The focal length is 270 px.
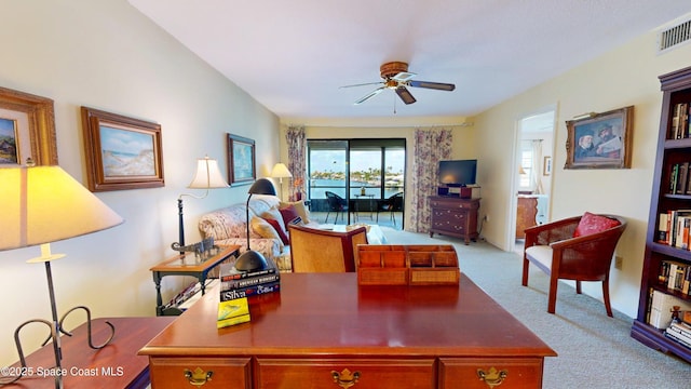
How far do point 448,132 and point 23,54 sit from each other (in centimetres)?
581

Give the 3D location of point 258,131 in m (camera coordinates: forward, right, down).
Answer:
(4.59, -1.45, -1.05)

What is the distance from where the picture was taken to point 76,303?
4.98ft

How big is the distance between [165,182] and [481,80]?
365 centimetres

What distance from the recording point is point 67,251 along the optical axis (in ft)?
4.83

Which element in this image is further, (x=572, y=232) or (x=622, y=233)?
(x=572, y=232)

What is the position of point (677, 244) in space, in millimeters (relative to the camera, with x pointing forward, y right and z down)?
(1931, 2334, 353)

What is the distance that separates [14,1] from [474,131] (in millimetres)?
6130

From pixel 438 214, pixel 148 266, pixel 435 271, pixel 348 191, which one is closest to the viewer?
pixel 435 271

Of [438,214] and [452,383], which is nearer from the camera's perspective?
[452,383]

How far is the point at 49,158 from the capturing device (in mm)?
1376

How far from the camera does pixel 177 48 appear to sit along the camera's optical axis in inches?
94.3

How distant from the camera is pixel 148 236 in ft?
6.76

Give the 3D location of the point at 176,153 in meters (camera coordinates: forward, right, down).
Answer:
(2.42, -1.49, -0.36)

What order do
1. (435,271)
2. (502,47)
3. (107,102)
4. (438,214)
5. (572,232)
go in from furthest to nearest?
(438,214), (572,232), (502,47), (107,102), (435,271)

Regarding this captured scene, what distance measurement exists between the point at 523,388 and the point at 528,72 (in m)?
3.54

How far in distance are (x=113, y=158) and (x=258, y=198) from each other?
98.7 inches

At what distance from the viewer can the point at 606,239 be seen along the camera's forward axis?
2.41 meters

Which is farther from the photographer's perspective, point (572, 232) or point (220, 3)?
point (572, 232)

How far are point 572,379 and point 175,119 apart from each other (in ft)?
11.6

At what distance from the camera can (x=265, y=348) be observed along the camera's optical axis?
2.54 ft

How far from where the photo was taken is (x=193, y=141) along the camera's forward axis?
268 cm

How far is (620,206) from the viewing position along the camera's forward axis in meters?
2.58
